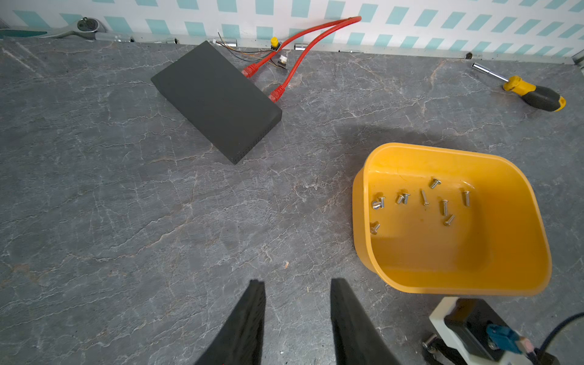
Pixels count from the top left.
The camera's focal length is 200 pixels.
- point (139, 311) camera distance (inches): 9.0
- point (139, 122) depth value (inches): 11.3
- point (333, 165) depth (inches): 12.4
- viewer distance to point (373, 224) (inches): 11.6
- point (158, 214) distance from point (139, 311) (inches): 4.0
